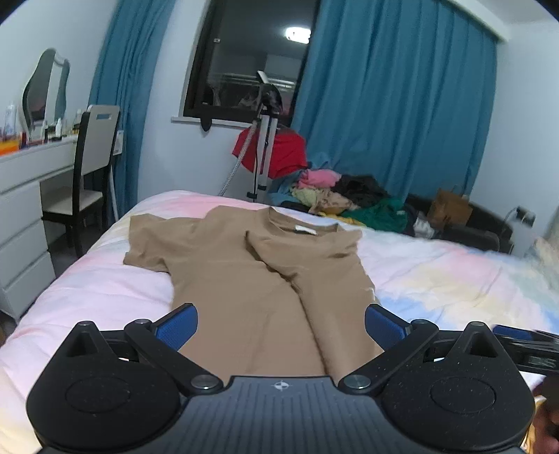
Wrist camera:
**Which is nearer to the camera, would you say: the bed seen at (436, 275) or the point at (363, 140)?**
the bed seen at (436, 275)

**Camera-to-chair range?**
approximately 40.5 inches

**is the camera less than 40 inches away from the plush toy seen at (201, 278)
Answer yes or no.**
I can't find the plush toy in this picture.

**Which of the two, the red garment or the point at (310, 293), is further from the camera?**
the red garment

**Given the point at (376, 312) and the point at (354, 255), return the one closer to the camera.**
the point at (376, 312)

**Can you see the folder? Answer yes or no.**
no

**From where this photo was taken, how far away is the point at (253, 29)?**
approximately 55.7 inches

